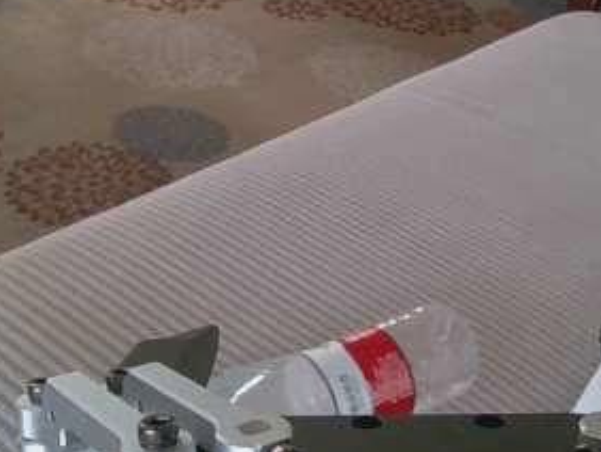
Q: does the surface at 391,24 sit closer to the lens than the bottle at 344,378 does
Write 1 for yes and 0 for no.
A: 0
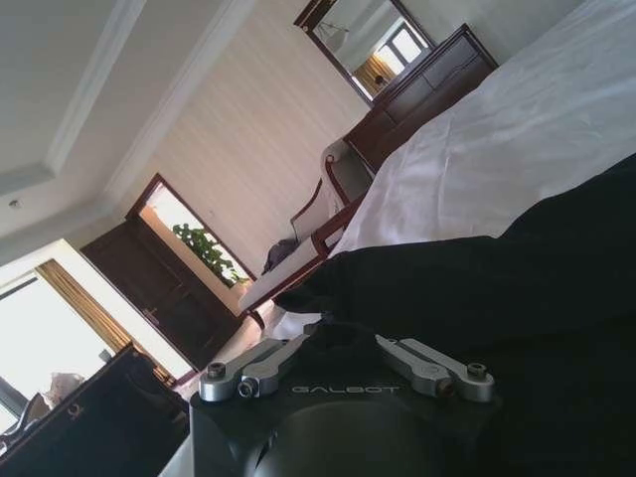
Q: does the surface at 264,63 sit closer to the lens than the surface at 182,137 does
Write 1 for yes and 0 for no.
A: 1
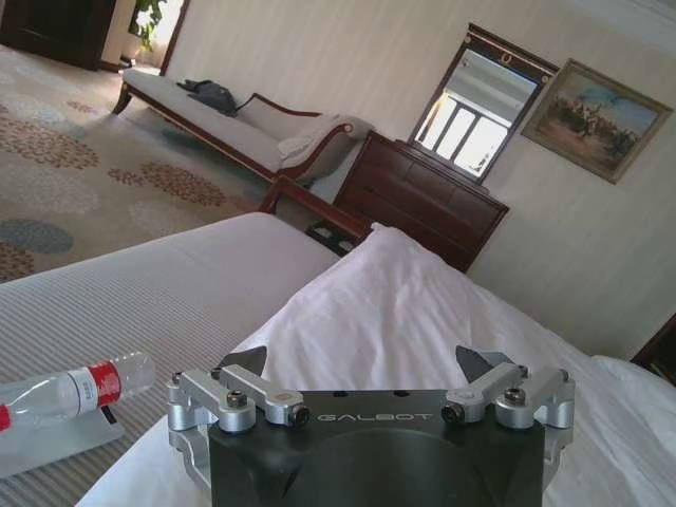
Q: does the surface at 507,321 sit closer to the lens than the surface at 361,193 does
Write 1 for yes and 0 for no.
A: 1
